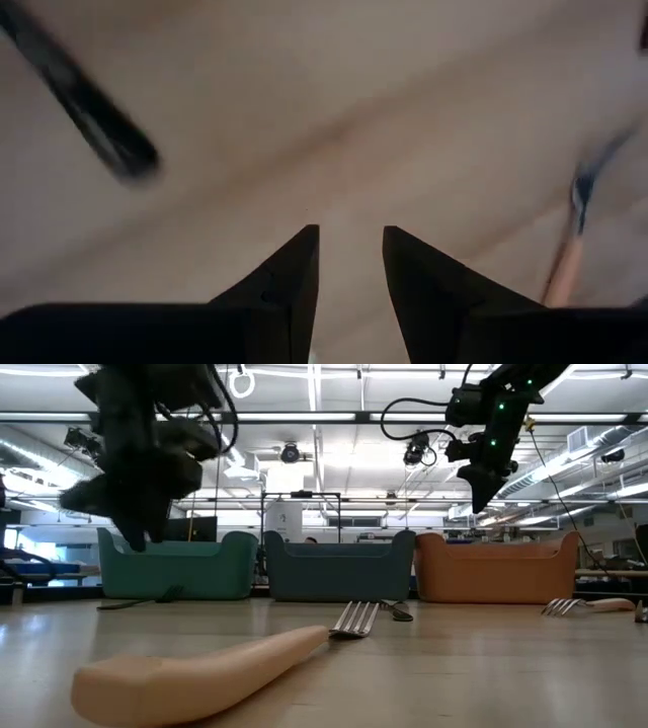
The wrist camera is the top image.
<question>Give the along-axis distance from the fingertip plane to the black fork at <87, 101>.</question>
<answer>That'd be 3.2 centimeters.</answer>
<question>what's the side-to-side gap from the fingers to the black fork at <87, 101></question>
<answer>10.2 centimeters to the left.</answer>
